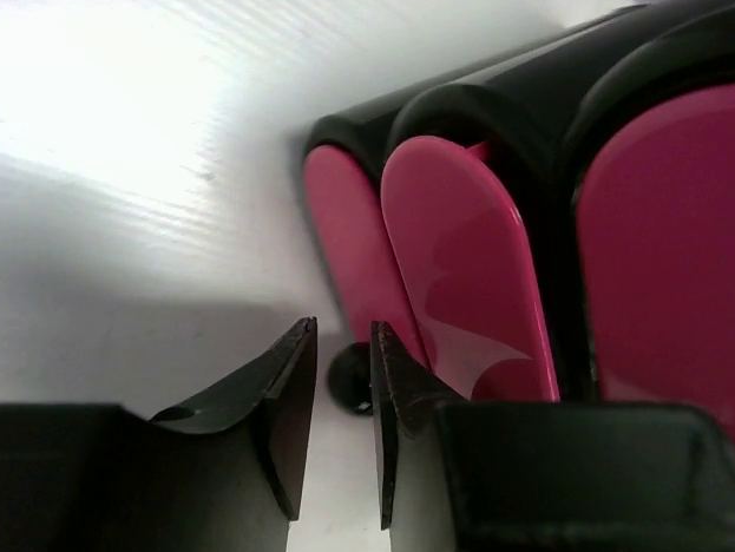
range to point [150, 120]:
160 millimetres
point [604, 337] range from camera:
98 millimetres
estimated 3D distance, point [624, 433] to point [604, 337]:
72 millimetres
point [118, 363] camera range:
167 millimetres
estimated 3D distance, point [150, 120] to point [294, 69]:
60 millimetres
